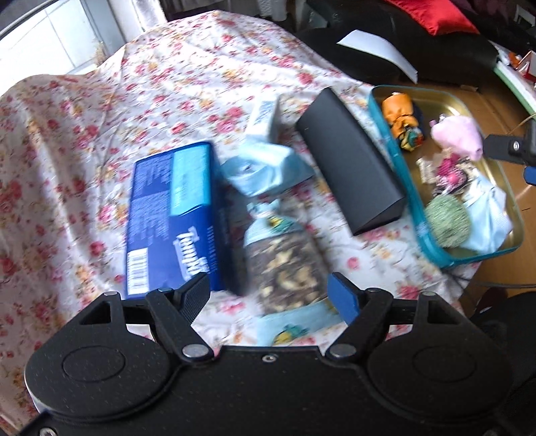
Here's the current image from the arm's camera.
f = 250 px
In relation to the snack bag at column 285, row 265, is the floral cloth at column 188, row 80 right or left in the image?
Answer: Left
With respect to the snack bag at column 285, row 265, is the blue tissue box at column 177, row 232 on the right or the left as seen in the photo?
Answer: Left
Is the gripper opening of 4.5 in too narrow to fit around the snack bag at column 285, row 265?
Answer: No
